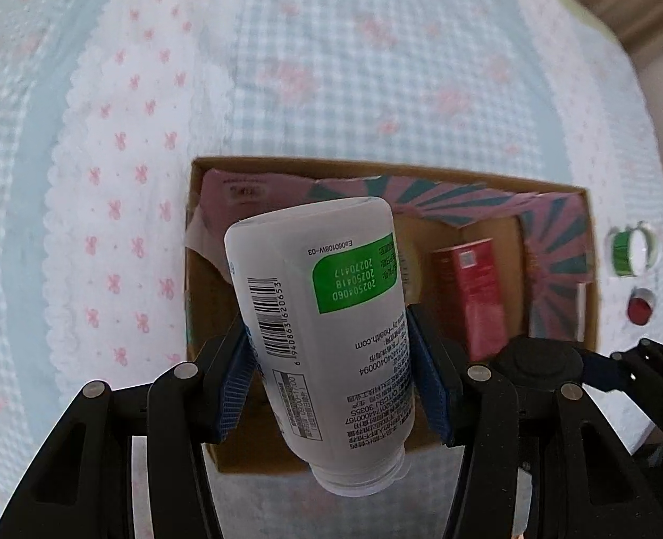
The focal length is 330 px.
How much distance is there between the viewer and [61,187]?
209 millimetres

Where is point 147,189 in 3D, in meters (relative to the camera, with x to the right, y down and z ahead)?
(-0.151, -0.061, 0.231)

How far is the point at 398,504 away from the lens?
0.896ft

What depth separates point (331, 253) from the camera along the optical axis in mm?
80

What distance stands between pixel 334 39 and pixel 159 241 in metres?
0.255

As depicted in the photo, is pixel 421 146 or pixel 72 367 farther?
pixel 421 146

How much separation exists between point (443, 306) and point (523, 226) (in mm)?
134

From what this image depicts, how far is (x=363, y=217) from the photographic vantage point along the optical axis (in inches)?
3.30

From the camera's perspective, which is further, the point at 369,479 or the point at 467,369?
the point at 369,479

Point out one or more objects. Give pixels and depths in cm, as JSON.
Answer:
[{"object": "green label", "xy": [356, 276], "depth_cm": 8.3}, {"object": "open cardboard box", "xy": [199, 274], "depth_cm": 16.0}]

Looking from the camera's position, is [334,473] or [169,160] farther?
[169,160]

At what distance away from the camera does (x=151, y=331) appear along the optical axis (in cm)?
23.1

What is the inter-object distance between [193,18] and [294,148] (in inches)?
7.22

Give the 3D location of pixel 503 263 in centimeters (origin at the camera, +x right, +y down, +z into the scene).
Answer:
(17.6, -0.2, 30.3)

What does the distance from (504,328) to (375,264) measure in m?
0.237

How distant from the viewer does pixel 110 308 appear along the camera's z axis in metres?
0.223

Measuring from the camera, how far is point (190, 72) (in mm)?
238

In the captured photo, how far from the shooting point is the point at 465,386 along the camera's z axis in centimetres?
7.7
